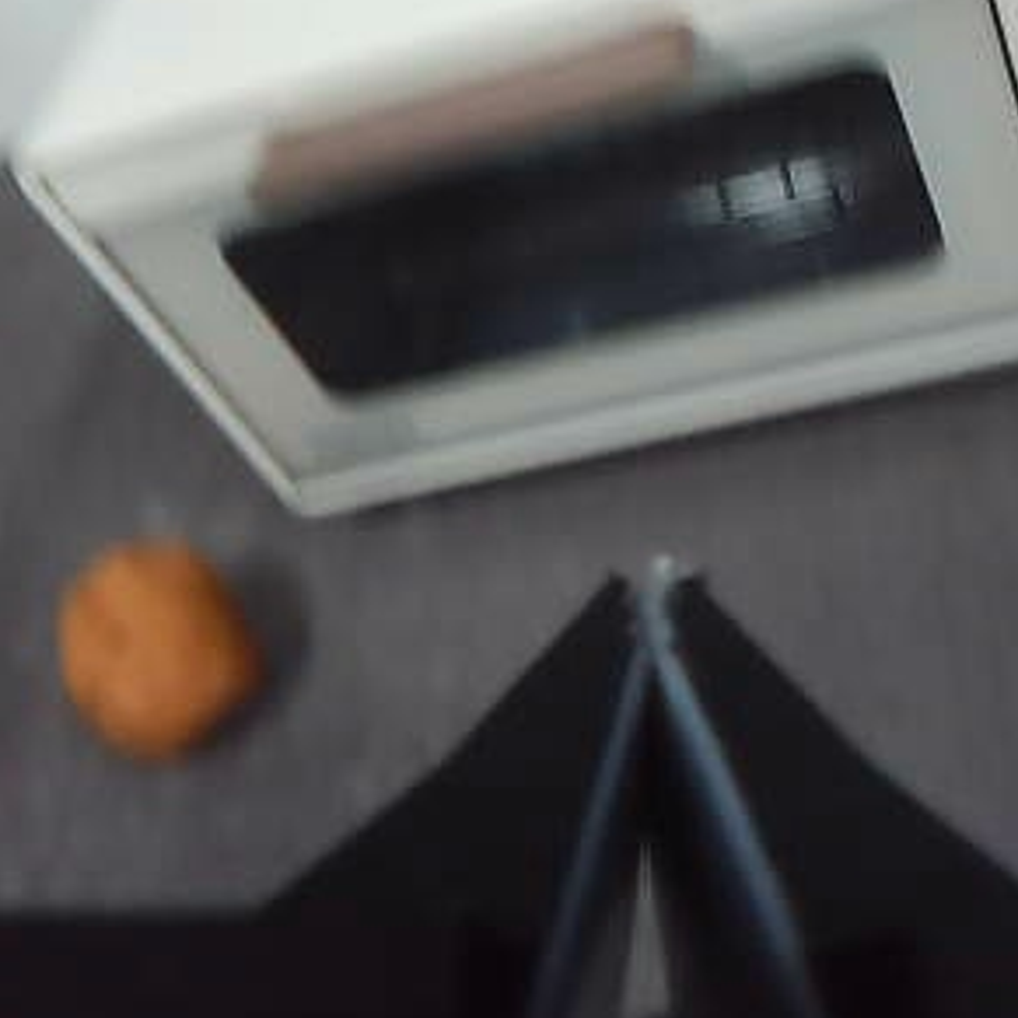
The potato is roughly 2.9 inches across.
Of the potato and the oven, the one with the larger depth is the potato.
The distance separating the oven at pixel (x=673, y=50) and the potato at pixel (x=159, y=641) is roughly 10.6 inches.
